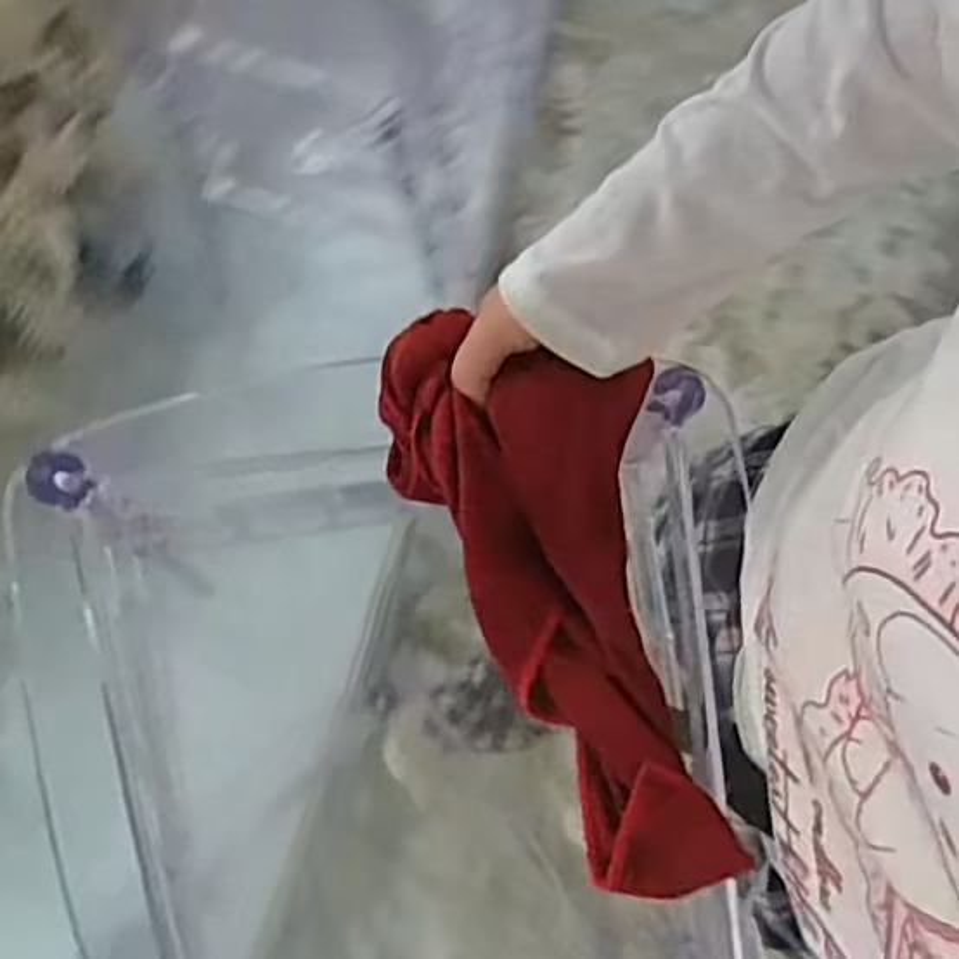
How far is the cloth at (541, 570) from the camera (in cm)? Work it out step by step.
Endpoints: (518, 354), (624, 894)
Actual span ≈ 26.8 cm
Span in pixels = √((624 - 518)² + (894 - 354)²) = 550 px
Focal length ≈ 970 px
Depth = focal length × actual span / span in pixels = 970 × 26.8 / 550 = 47.3 cm
